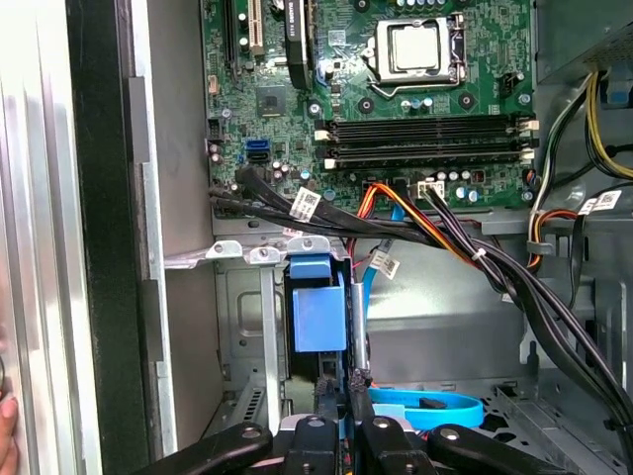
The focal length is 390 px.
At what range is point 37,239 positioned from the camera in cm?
32.1

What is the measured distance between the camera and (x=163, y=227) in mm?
207

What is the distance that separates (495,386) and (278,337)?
234mm

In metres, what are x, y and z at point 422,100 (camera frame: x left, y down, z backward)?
(-0.079, -0.106, -0.291)

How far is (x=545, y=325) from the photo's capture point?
0.202m

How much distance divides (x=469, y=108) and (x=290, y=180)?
0.475 feet

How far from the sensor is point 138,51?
0.473 ft

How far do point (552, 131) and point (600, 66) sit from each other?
0.049 metres

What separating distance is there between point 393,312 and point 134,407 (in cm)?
21.7

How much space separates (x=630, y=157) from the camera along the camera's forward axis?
300 mm

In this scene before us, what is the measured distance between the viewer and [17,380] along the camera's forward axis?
0.329m

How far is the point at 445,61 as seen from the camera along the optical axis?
0.286 m

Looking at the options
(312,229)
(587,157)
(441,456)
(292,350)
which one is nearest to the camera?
(441,456)

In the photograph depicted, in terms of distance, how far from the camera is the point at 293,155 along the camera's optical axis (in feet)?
0.966

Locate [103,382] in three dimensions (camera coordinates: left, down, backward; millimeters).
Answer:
(80, 53, -145)

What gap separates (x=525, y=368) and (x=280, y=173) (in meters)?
0.252

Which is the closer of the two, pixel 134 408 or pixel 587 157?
pixel 134 408

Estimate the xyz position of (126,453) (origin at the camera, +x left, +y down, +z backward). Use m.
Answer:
(0.072, 0.080, -0.146)

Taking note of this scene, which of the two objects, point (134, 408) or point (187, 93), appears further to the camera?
point (187, 93)

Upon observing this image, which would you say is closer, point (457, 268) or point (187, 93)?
point (187, 93)

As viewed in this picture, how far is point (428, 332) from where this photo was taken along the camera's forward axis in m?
0.319

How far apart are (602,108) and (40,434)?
1.745ft

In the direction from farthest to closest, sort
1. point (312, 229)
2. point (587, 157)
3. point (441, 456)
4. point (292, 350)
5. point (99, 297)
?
1. point (587, 157)
2. point (312, 229)
3. point (292, 350)
4. point (99, 297)
5. point (441, 456)
